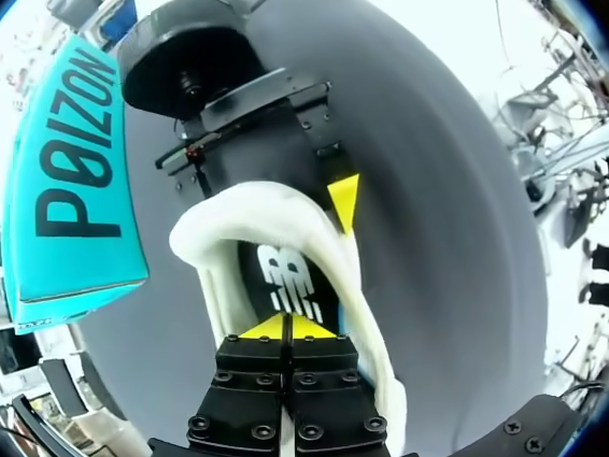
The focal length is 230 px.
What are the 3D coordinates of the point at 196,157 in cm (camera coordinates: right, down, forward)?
(-7.9, -5.2, 14.8)

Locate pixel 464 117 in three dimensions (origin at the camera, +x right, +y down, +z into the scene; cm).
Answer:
(15.7, -10.6, 16.0)

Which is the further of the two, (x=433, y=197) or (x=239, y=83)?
(x=433, y=197)

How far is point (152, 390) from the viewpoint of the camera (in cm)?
20.4

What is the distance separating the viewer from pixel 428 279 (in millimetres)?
163

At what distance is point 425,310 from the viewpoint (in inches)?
6.36

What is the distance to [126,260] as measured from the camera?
179 millimetres

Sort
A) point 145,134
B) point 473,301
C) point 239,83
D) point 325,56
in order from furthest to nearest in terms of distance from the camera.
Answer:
point 145,134 > point 325,56 > point 473,301 > point 239,83

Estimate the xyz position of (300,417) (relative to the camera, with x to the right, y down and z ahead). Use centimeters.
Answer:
(0.0, 5.4, 4.8)

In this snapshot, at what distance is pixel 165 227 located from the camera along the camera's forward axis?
0.662ft

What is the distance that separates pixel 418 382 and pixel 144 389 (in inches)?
13.97

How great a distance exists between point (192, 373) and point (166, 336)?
0.05 meters

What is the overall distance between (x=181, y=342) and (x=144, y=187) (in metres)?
0.18

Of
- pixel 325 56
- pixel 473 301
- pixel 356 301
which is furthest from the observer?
pixel 325 56

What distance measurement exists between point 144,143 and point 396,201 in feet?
0.93

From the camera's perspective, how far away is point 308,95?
117 millimetres

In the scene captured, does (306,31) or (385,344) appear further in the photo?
(306,31)

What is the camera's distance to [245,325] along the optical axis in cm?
12.0

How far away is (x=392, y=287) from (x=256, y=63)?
18.2 cm

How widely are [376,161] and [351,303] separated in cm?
12.3

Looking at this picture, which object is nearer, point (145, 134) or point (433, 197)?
point (433, 197)

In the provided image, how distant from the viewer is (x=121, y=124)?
8.54 inches

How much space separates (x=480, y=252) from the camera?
0.15 meters
